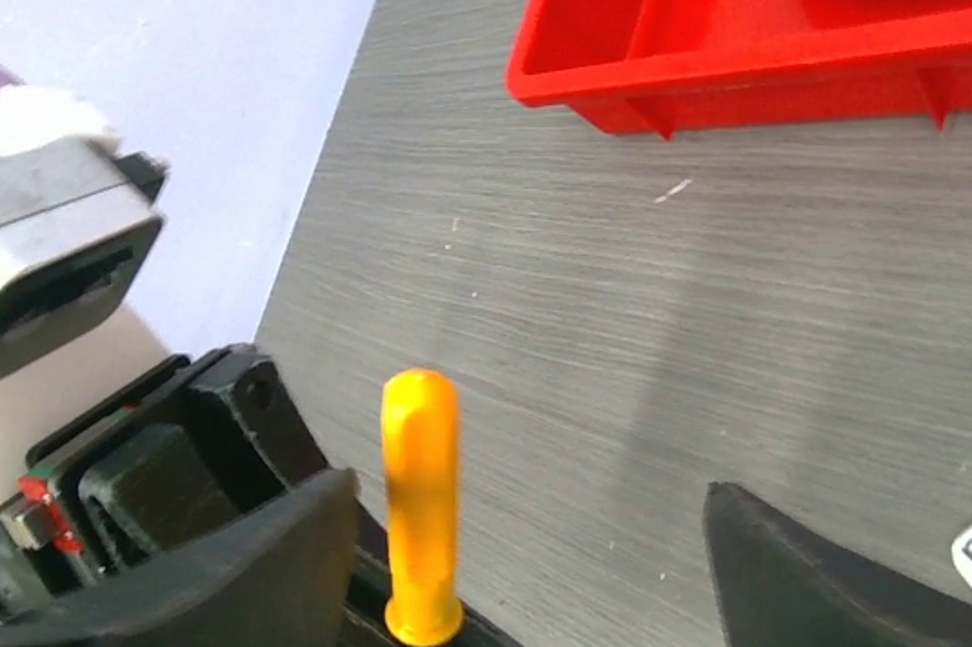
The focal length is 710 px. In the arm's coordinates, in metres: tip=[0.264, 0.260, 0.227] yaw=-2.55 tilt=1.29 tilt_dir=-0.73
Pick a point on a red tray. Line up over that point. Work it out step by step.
Red tray: pixel (598, 46)
Where the gripper would land: (857, 569)
Error right in the picture ≈ -0.094 m
Error up in the picture ≈ 0.305 m
Picture right, in the arm's axes = (cos(yaw), sin(yaw)) = (cos(-2.55), sin(-2.55)) = (-0.830, -0.558)
Picture up, in the arm's axes = (-sin(yaw), cos(yaw)) = (0.558, -0.830)
Move = error right × picture right + error up × picture up = -0.094 × (-0.830, -0.558) + 0.305 × (0.558, -0.830) = (0.248, -0.201) m
Target = tip + move = (0.264, 0.260) + (0.248, -0.201) = (0.512, 0.059) m
Length of the move = √(0.248² + (-0.201)²) = 0.319 m
Lined up already (within 0.02 m)? 0.319 ≥ 0.02, so no
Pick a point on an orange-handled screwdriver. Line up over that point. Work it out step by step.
Orange-handled screwdriver: pixel (420, 400)
Where the gripper would land: (857, 569)
Error right in the picture ≈ -0.006 m
Error up in the picture ≈ 0.015 m
Picture right, in the arm's axes = (cos(yaw), sin(yaw)) = (cos(-2.55), sin(-2.55)) = (-0.830, -0.558)
Picture up, in the arm's axes = (-sin(yaw), cos(yaw)) = (0.558, -0.830)
Move = error right × picture right + error up × picture up = -0.006 × (-0.830, -0.558) + 0.015 × (0.558, -0.830) = (0.013, -0.009) m
Target = tip + move = (0.264, 0.260) + (0.013, -0.009) = (0.277, 0.251) m
Length of the move = √(0.013² + (-0.009)²) = 0.016 m
Lined up already (within 0.02 m)? 0.016 < 0.02, so yes
